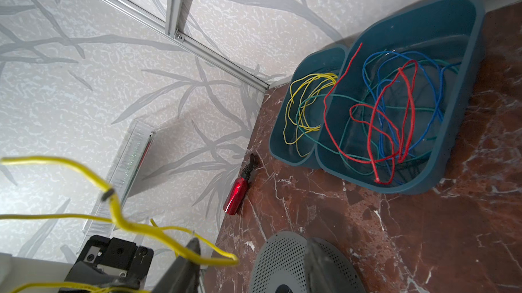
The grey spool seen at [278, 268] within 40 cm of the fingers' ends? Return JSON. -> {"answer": true}
